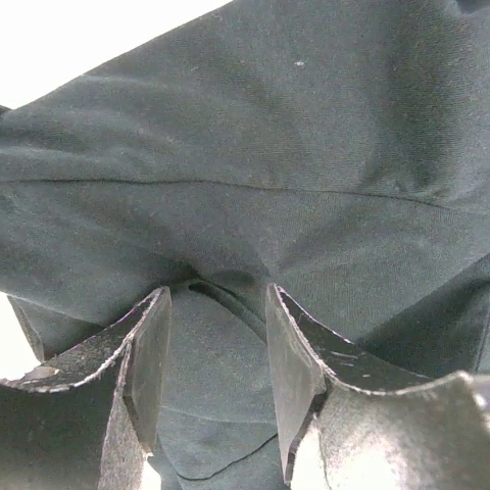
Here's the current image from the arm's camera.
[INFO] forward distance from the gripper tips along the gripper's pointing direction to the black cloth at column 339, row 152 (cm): 3.3
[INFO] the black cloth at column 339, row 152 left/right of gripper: right
